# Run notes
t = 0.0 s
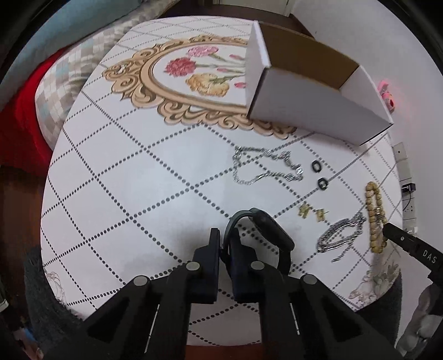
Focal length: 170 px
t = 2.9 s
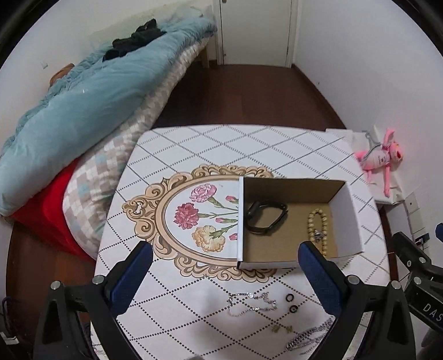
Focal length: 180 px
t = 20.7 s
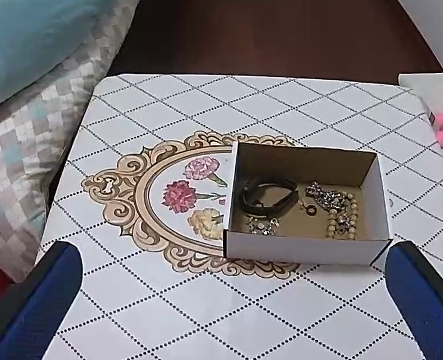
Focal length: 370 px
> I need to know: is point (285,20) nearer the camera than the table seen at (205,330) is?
No
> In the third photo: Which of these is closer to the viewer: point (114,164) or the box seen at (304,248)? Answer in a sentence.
Of point (114,164) and the box seen at (304,248), the lower depth value goes to the box seen at (304,248).
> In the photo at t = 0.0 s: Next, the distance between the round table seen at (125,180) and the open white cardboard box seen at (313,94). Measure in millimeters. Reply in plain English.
Straight-line distance, the round table seen at (125,180) to the open white cardboard box seen at (313,94): 191 millimeters.
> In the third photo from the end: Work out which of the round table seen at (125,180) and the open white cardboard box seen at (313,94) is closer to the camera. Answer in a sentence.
In the depth comparison of the round table seen at (125,180) and the open white cardboard box seen at (313,94), the closer one is the open white cardboard box.
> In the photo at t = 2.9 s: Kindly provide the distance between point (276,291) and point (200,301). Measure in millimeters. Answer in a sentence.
The distance from point (276,291) to point (200,301) is 112 millimeters.
